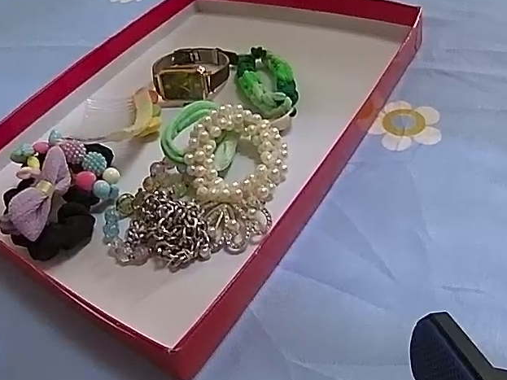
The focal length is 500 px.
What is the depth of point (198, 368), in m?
0.188
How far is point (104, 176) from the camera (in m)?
0.273
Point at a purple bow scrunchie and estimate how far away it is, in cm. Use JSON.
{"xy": [28, 207], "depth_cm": 23.7}
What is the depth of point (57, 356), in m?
0.208
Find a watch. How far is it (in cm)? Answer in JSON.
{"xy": [186, 76], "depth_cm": 32.4}
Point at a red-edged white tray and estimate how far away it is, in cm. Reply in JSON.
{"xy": [349, 50], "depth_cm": 33.5}
